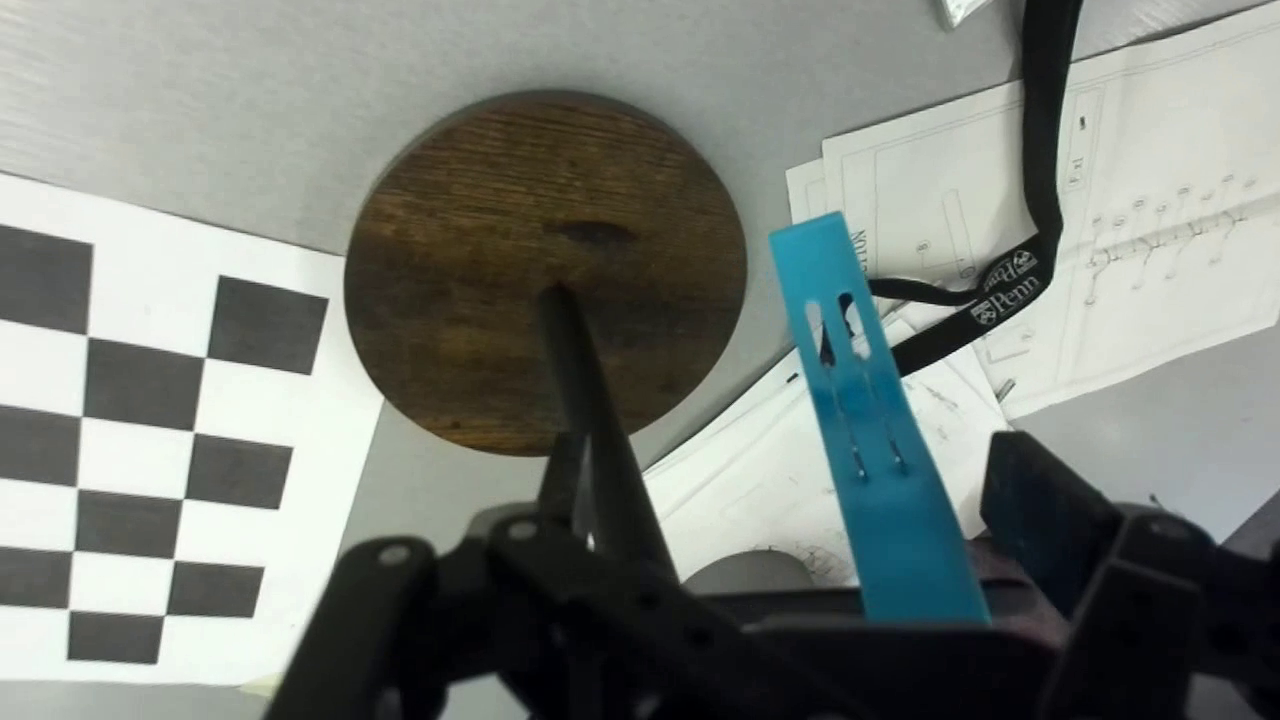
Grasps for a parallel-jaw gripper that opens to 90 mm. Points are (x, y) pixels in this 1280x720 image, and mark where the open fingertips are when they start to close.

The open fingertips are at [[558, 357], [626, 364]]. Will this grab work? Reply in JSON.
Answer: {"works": false, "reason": "too_narrow"}

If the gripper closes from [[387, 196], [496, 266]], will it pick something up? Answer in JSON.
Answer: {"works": false, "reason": "too_narrow"}

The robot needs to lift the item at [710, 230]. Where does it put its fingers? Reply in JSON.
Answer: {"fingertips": [[556, 494], [677, 456]]}

